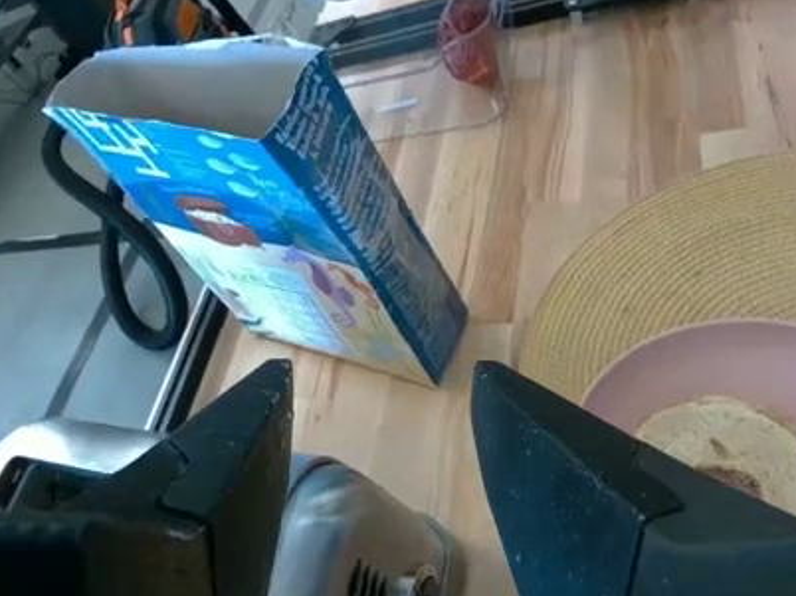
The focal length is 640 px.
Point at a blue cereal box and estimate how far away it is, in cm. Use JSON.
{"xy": [288, 214], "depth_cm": 35.8}
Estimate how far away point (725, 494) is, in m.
0.063
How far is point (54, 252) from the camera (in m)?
2.719
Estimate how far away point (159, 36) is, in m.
2.140
